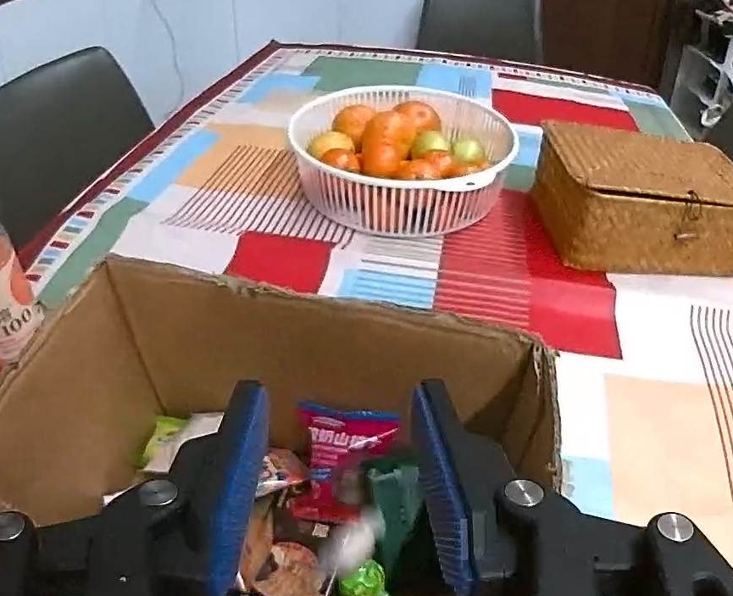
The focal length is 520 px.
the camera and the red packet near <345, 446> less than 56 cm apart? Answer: Yes
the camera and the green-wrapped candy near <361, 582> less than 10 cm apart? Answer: No
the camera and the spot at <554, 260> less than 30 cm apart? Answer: No
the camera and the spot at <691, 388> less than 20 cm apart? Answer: No
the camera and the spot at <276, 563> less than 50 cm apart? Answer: Yes
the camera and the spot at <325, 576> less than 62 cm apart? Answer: Yes
